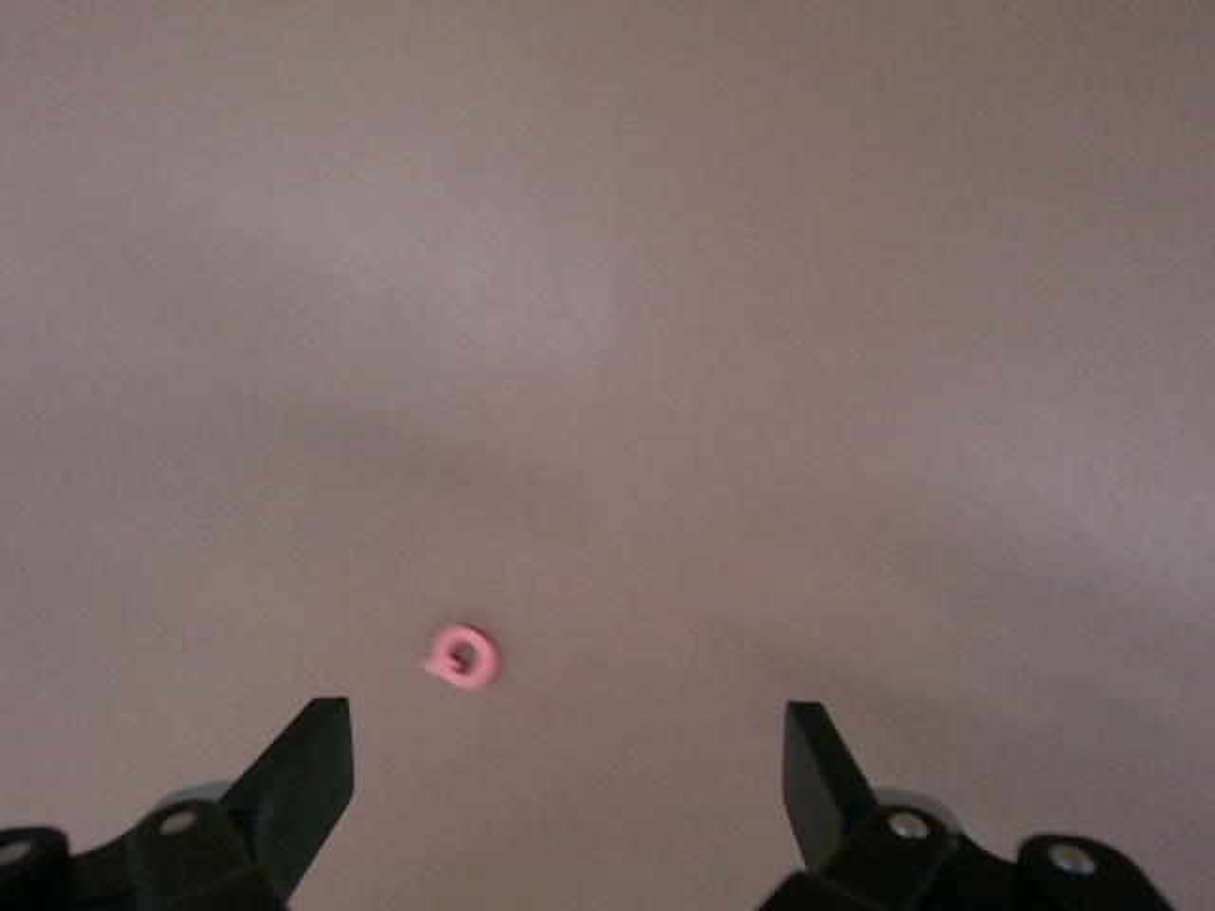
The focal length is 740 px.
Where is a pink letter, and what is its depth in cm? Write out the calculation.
Pixel: (460, 659)
Edge pixels: (433, 640), (499, 673)
Span in pixels = sqrt((499 - 433)**2 + (673 - 640)**2) = 74 px
True span ~ 3.9 cm
Depth = focal length * true span / span in pixels = 740 * 3.9 / 74 = 39.0 cm
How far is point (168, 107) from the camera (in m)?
0.40
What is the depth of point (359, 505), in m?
0.40
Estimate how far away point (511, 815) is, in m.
0.40
